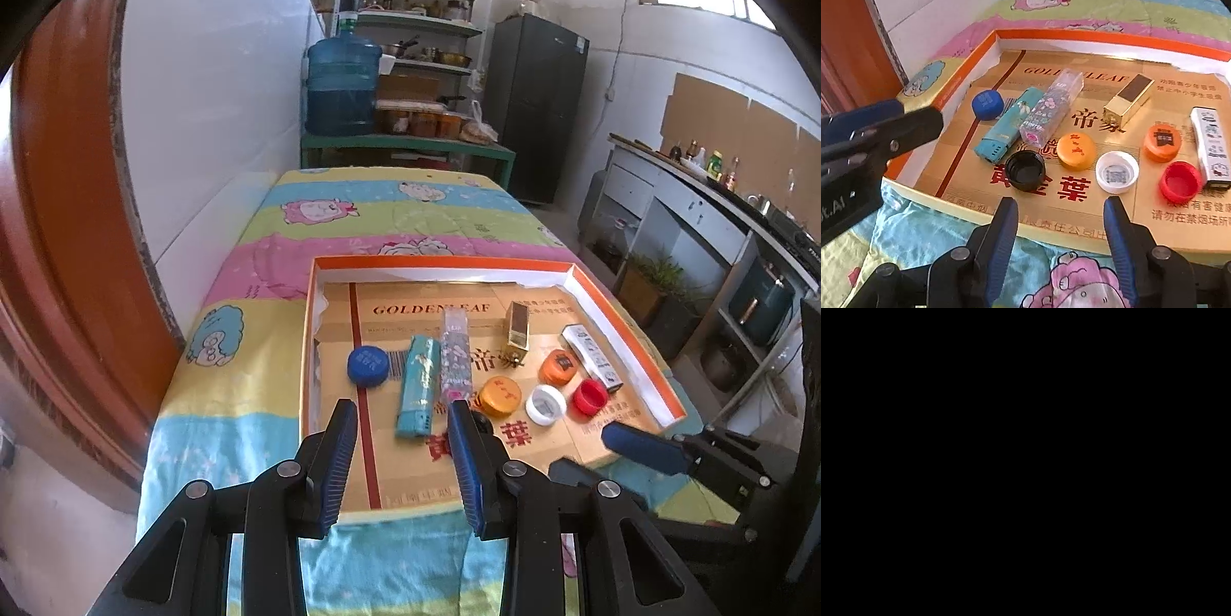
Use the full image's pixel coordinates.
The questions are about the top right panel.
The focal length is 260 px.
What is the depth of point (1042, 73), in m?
0.277
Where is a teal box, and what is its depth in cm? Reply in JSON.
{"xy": [1009, 129], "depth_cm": 20.9}
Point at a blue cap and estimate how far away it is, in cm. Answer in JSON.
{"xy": [986, 104], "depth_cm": 22.7}
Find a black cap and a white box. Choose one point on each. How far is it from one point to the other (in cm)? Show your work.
Black cap: pixel (1026, 170), depth: about 19.1 cm
White box: pixel (1213, 144), depth: about 18.3 cm
Offset across the image: about 15.0 cm
Depth offset = 19.1 - 18.3 = 0.8 cm
Straight-line distance = sqrt(offset across the image^2 + depth offset^2) = sqrt(15.0^2 + 0.8^2) = 15.0 cm
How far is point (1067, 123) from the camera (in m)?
0.221
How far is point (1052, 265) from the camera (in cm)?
14.9
